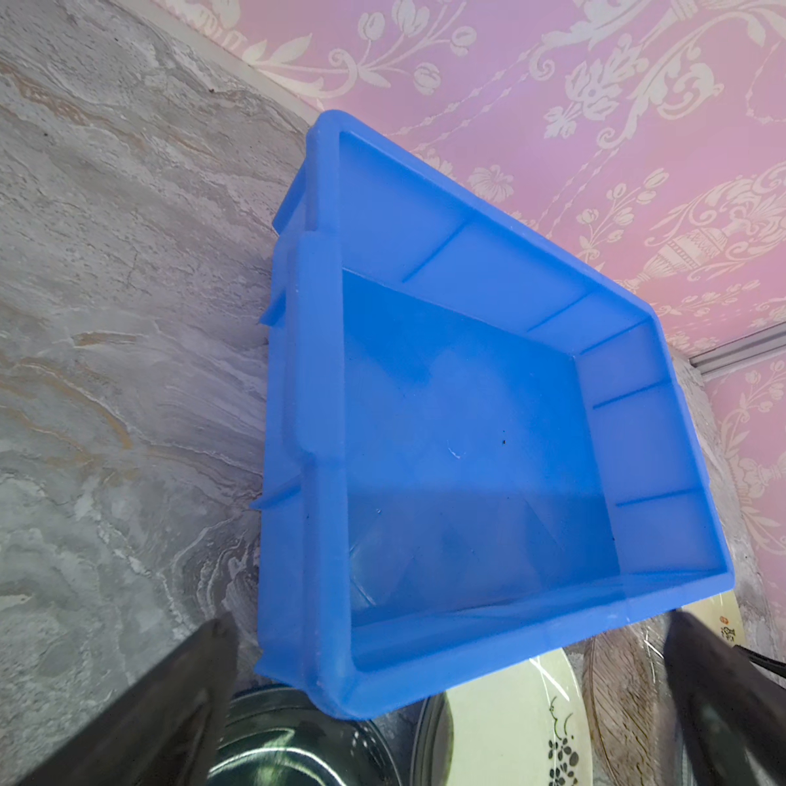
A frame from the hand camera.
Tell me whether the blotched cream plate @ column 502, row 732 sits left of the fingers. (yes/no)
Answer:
No
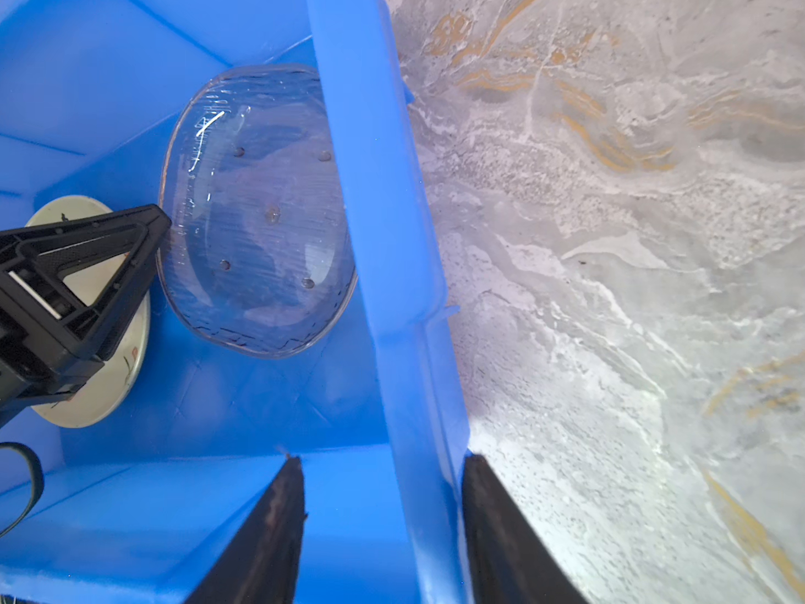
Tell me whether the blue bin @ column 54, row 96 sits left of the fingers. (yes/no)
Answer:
Yes
